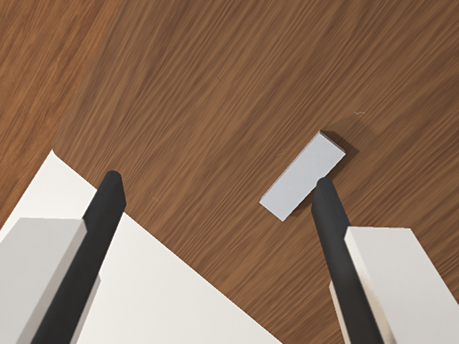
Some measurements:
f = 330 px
Would you say the block is less than 50 centimeters from the gripper's fingertips? Yes or no?
=> yes
What side-to-side motion aligns the claw with the spot at pixel (196, 132)?
=> left by 2.9 centimeters
Does the spot at pixel (284, 227) lie left or right of the jaws?
=> right
Current distance from fingertips to the spot at pixel (177, 90)?
=> 22.2 centimeters
Tell me the distance from the viewpoint to the spot at pixel (196, 132).
=> 31.4 centimeters
How far does the TCP still need to travel forward to reach the level of the spot at pixel (284, 227)?
=> 14.7 centimeters
